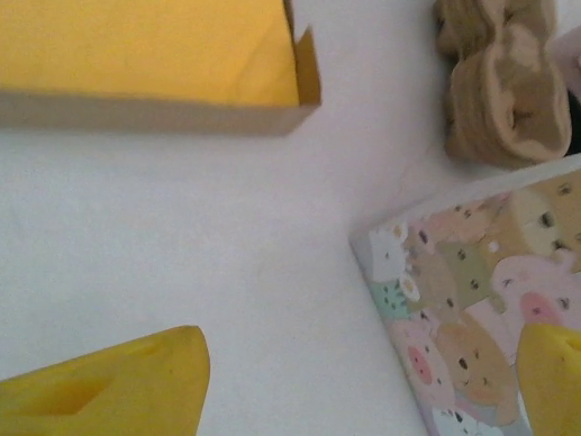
How much left-right adjustment before the fingers are lined up with the pulp cup carrier at (495, 62)?
Answer:
Something like 12.1 cm to the right.
How much left-right adjustment before the fingers are lined up with the cartoon paper bag at (523, 287)?
Answer:
Something like 7.9 cm to the right.
Report the depth value at the cartoon paper bag at (523, 287).
Answer:
About 21.3 cm.
how far do I still have to push forward to be even with the pulp cup carrier at (495, 62)
Answer:
Something like 33.2 cm.
